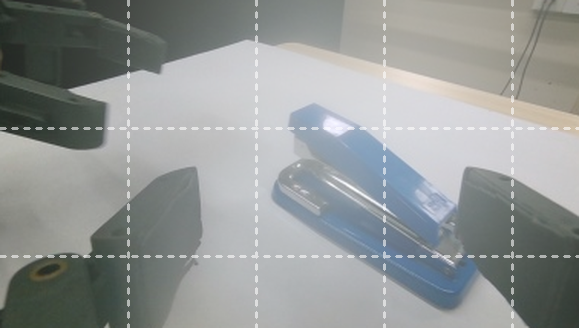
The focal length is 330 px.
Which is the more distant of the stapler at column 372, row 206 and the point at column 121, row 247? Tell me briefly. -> The stapler at column 372, row 206, I'd say.
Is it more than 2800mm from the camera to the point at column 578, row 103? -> no
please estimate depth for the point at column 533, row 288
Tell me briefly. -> Depth: 62mm.
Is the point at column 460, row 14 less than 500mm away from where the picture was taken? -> no
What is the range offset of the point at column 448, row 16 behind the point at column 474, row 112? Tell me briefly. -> About 940mm.
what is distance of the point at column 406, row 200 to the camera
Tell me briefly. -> 169mm, roughly.
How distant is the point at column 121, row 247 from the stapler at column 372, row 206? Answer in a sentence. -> My estimate is 150mm.
